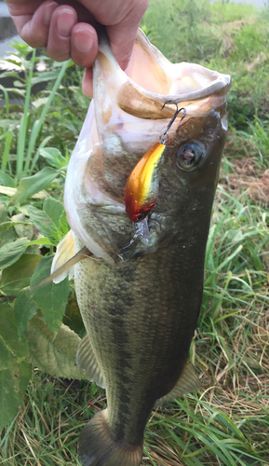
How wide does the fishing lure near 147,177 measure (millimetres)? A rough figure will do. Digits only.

19

